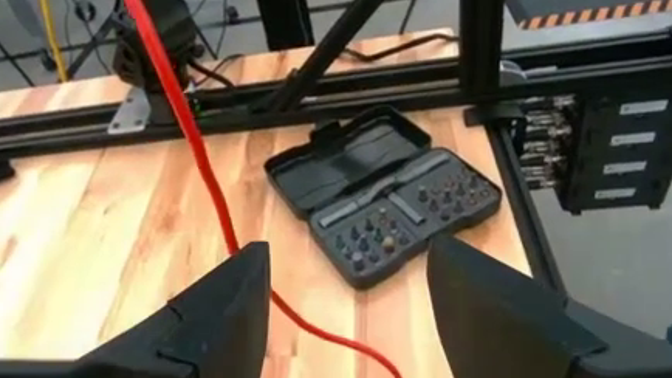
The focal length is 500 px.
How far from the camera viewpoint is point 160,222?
0.51 metres

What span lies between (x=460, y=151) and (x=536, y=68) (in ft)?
0.55

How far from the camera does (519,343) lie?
72 millimetres

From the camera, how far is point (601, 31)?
1.91 metres

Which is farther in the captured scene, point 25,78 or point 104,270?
point 25,78

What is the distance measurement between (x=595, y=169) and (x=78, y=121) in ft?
2.19

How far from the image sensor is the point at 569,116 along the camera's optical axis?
1.965 ft

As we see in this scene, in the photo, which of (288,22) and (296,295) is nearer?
(296,295)

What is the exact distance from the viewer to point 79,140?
62.1 centimetres

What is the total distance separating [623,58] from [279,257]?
450mm

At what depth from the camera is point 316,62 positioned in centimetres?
54.4

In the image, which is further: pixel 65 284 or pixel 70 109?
pixel 70 109

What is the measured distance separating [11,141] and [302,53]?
1.376 feet

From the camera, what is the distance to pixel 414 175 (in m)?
0.48

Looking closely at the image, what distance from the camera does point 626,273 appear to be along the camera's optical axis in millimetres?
1214

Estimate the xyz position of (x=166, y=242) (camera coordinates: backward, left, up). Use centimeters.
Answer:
(-49.2, 17.0, -5.3)

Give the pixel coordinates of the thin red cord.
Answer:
[214, 191]

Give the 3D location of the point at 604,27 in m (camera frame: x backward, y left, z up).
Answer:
(-1.929, -1.004, 0.608)
